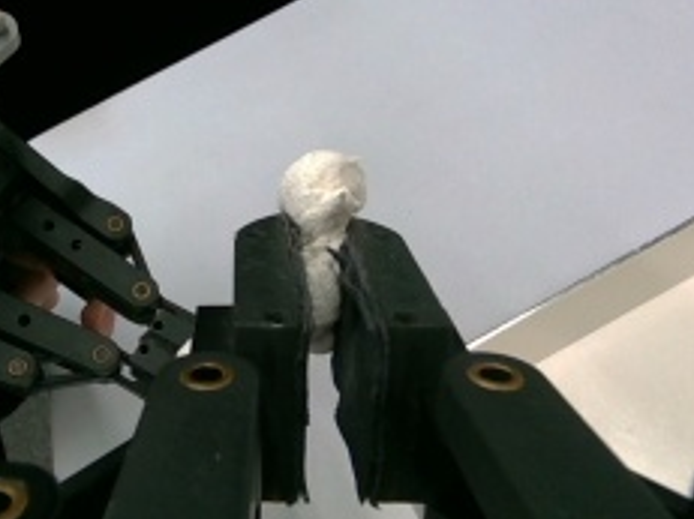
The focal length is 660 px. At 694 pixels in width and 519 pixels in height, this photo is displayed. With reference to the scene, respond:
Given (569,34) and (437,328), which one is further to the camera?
(569,34)

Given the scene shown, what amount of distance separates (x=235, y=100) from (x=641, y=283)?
26.1 centimetres

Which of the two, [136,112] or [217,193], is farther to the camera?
[136,112]

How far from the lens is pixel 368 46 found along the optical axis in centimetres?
39.2

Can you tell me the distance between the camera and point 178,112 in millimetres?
412

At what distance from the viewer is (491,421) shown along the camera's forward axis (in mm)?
66

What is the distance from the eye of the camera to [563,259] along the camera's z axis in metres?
0.25

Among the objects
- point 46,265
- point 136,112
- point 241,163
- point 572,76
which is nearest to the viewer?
point 46,265

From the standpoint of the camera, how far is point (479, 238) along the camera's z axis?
0.27 m

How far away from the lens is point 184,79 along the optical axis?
438 millimetres

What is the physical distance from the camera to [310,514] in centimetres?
21.3

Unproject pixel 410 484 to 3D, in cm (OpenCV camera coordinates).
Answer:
(0.7, 2.8, 8.4)

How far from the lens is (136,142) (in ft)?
1.32

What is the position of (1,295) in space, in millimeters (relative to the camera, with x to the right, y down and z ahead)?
(-93, 10, 166)

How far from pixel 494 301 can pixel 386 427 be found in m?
0.17

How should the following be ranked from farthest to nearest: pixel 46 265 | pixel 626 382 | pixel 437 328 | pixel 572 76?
pixel 572 76 > pixel 626 382 > pixel 46 265 > pixel 437 328

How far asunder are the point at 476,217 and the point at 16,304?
18.2 centimetres

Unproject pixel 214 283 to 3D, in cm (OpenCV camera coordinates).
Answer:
(-6.2, 1.1, 29.7)

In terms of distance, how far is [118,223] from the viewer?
187mm

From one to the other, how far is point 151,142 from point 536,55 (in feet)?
0.74

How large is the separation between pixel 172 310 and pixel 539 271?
0.447ft

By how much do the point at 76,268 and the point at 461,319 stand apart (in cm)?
13.7

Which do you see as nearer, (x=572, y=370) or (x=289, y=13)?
(x=572, y=370)
